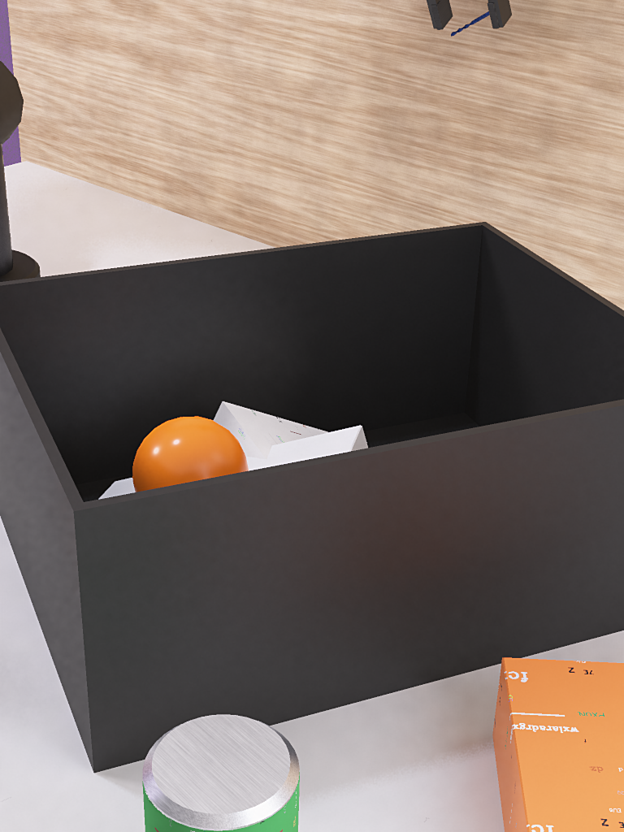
(1) Camera-to-point at (171, 465) range?
Solution: 717 millimetres.
(2) Camera-to-point at (451, 401) range?
Solution: 1045 millimetres.
(3) Camera-to-point at (469, 348) range?
Solution: 1027 millimetres.
(4) Camera-to-point at (261, 463) range?
Solution: 823 millimetres.
